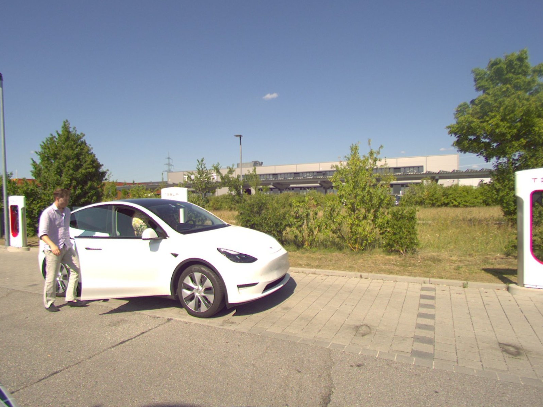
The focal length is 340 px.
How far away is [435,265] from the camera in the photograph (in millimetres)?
7473

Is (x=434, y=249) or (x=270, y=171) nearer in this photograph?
(x=434, y=249)

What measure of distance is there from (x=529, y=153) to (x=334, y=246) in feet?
20.1

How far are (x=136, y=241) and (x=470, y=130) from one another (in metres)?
10.4

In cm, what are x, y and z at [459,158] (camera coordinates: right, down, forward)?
(3329, -774, 6290)

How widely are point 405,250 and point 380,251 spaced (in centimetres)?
63

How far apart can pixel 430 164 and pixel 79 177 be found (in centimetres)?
6168

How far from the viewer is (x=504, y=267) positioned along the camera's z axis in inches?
279

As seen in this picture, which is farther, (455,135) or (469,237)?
(455,135)

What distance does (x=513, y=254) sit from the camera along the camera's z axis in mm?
7790

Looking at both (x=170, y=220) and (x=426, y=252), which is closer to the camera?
(x=170, y=220)

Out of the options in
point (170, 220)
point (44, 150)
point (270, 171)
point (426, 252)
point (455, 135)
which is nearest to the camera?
point (170, 220)

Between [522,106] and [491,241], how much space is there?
369 cm

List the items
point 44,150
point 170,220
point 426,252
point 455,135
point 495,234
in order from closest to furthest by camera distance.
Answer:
point 170,220
point 426,252
point 495,234
point 455,135
point 44,150

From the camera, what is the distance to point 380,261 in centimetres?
774

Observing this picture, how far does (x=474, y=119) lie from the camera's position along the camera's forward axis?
10238 mm

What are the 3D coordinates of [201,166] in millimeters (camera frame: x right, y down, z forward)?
(-7135, -3717, 34125)

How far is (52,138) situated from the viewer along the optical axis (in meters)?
18.0

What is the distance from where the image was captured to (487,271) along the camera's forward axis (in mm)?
6818

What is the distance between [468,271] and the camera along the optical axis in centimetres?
684

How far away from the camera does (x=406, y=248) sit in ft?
26.5

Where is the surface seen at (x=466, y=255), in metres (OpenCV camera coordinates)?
(4.38, 1.14, 7.97)

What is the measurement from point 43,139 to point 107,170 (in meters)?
3.59
